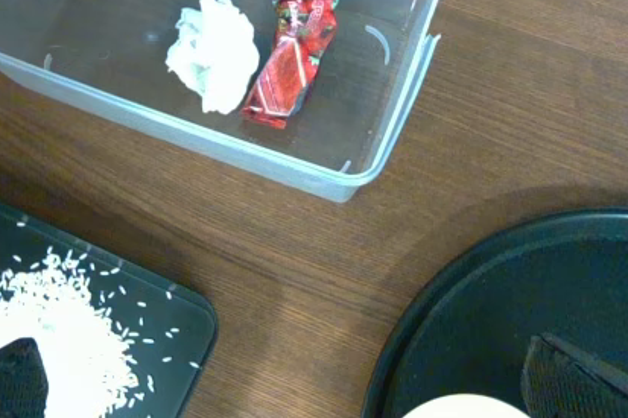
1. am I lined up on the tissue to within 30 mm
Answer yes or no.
No
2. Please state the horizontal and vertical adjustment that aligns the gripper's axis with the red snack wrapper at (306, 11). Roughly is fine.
Right by 15 mm and up by 26 mm
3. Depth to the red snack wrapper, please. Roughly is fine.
394 mm
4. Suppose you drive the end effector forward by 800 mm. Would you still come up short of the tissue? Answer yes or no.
No
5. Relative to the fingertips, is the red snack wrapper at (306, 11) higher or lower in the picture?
Higher
